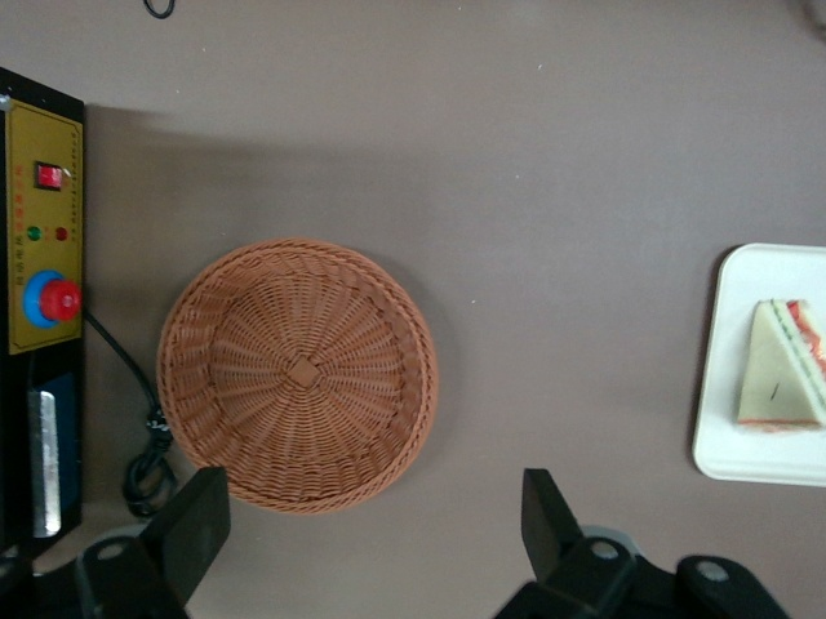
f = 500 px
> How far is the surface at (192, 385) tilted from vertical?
33°.
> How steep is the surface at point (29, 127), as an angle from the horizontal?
88°.
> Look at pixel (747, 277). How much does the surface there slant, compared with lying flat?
1°.
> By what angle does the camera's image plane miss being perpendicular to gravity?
7°.
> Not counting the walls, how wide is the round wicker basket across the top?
27.4 centimeters.
